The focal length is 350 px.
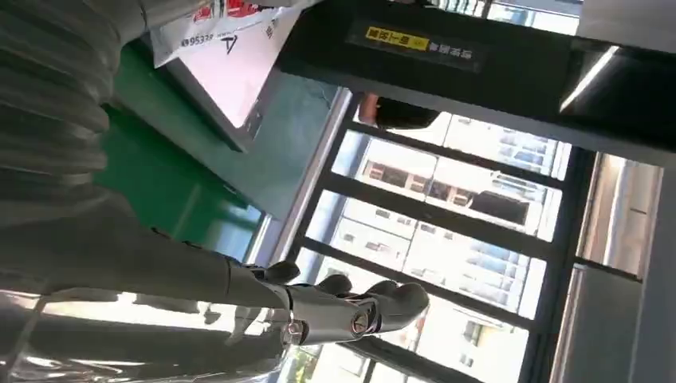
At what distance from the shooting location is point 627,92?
0.444 metres

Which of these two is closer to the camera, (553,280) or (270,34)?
(270,34)

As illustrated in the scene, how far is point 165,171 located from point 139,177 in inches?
1.79

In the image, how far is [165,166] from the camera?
1.568ft

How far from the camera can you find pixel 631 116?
43.4 cm

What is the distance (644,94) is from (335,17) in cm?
45.5

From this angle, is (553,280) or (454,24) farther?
(553,280)

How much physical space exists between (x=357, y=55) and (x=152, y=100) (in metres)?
0.307

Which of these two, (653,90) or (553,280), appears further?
(553,280)

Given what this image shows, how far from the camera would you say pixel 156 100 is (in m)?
0.385

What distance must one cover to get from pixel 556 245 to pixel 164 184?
2.822m

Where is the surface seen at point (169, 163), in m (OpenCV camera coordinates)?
(-0.239, -0.042, 0.484)

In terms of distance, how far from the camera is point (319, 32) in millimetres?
572

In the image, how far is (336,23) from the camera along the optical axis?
572mm

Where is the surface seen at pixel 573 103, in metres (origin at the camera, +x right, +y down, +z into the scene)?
(0.309, -0.119, 0.449)

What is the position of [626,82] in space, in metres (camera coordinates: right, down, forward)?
(0.378, -0.146, 0.447)

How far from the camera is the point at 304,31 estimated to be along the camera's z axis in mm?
577

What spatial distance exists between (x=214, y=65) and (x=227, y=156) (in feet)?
0.598

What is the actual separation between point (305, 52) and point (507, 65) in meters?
0.307

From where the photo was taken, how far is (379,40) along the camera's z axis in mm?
541

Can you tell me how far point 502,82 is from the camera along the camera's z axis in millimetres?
475
